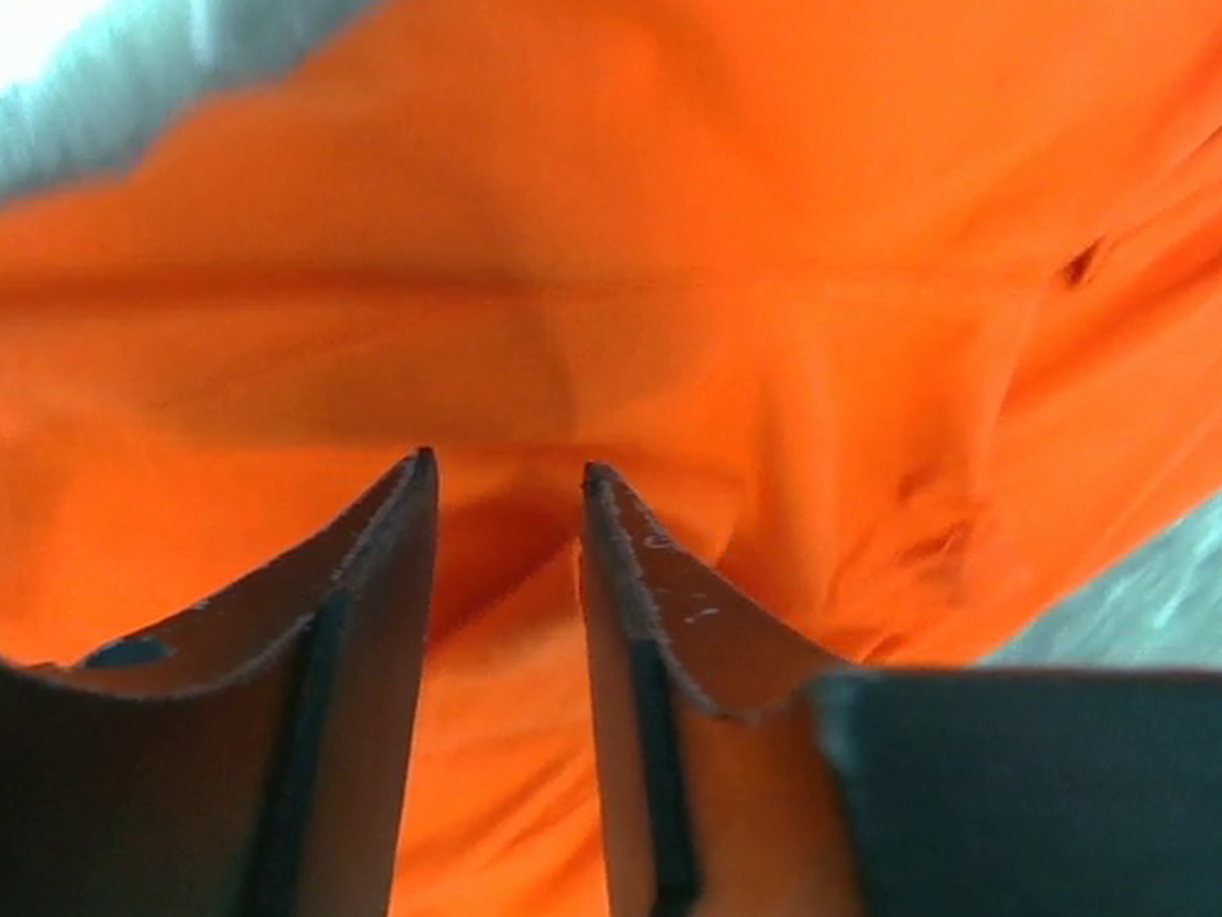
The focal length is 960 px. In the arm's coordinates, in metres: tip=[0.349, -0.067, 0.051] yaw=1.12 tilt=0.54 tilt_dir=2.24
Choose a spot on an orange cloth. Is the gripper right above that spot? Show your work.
Orange cloth: pixel (851, 179)
Going straight down, the gripper lands at: (475, 402)
Gap right in the picture ≈ 0.072 m
Gap up in the picture ≈ 0.037 m
Picture right, in the arm's axes = (cos(yaw), sin(yaw)) = (cos(1.12), sin(1.12)) = (0.436, 0.900)
Picture up, in the arm's axes = (-sin(yaw), cos(yaw)) = (-0.900, 0.436)
Move = gap right · picture right + gap up · picture up = 0.072 · (0.436, 0.900) + 0.037 · (-0.900, 0.436) = (-0.002, 0.081) m
Goal = tip + move = (0.349, -0.067) + (-0.002, 0.081) = (0.347, 0.014) m
Length of the move = √((-0.002)² + 0.081²) = 0.081 m
Lined up (within 0.02 m)? 0.081 ≥ 0.02, so no
